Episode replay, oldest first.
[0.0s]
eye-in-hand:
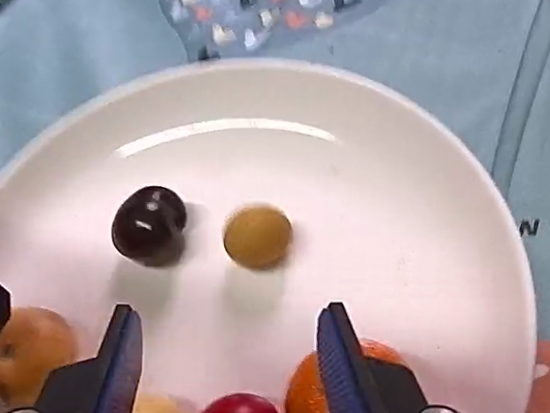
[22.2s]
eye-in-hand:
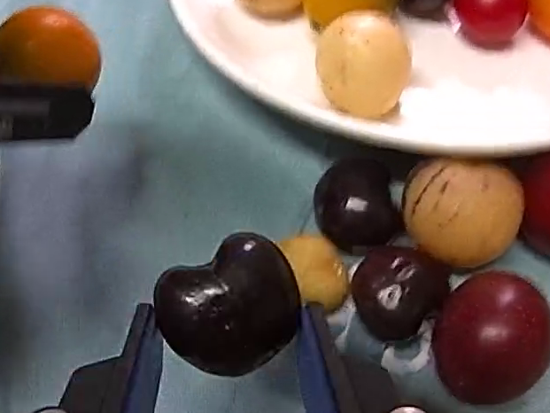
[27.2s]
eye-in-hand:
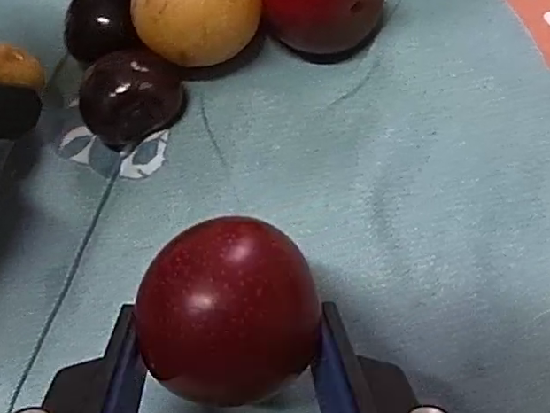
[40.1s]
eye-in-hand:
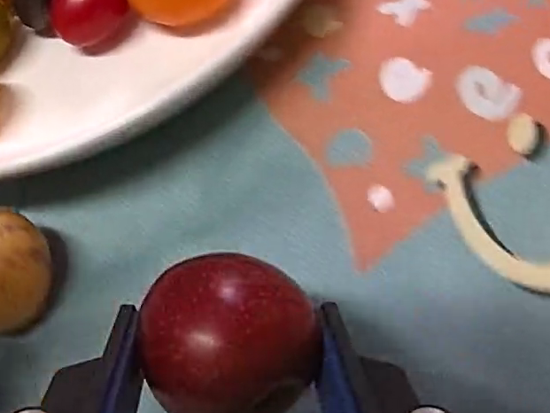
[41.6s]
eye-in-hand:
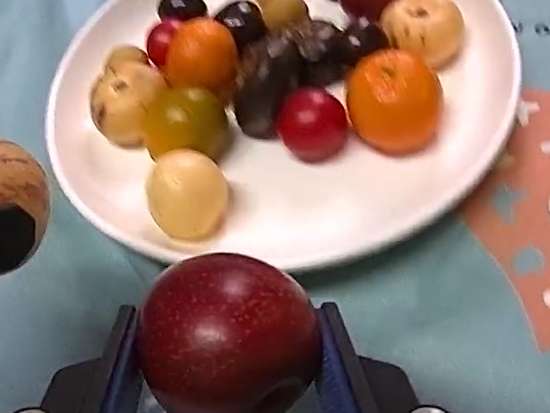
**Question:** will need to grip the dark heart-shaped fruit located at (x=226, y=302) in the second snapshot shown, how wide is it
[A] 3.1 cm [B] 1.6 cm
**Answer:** [A]

